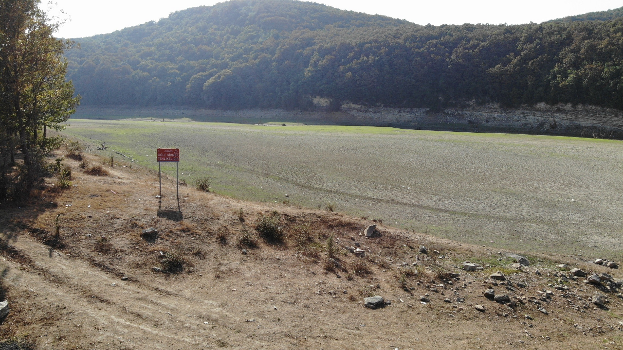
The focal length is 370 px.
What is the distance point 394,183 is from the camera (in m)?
16.6

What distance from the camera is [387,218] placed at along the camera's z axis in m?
12.4

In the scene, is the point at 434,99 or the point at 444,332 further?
the point at 434,99

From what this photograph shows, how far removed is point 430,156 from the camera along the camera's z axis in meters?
22.0

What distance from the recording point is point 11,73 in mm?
11281

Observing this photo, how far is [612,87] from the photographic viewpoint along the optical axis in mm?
35625

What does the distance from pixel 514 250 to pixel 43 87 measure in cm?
1548

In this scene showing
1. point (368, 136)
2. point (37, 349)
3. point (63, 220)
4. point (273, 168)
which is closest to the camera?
point (37, 349)

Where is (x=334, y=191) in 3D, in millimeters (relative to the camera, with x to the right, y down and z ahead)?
(980, 691, 15648)

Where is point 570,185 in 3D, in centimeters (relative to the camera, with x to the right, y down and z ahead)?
(1098, 44, 1564)

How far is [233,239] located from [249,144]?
63.7 ft

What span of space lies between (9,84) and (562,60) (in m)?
49.7

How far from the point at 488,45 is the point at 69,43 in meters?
50.4

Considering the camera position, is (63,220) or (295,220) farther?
(295,220)

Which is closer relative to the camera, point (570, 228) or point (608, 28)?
point (570, 228)

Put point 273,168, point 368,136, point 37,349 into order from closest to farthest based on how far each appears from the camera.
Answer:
point 37,349, point 273,168, point 368,136

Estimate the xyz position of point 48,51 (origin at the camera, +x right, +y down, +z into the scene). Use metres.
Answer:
(-8.58, -4.05, 12.07)

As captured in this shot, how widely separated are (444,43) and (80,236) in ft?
188

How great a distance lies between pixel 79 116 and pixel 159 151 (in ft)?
241

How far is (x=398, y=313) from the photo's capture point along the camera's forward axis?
6320mm

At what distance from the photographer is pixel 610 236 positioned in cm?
1075

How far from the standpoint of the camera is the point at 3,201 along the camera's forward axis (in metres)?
9.33

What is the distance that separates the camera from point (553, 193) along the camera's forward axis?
14.7 metres
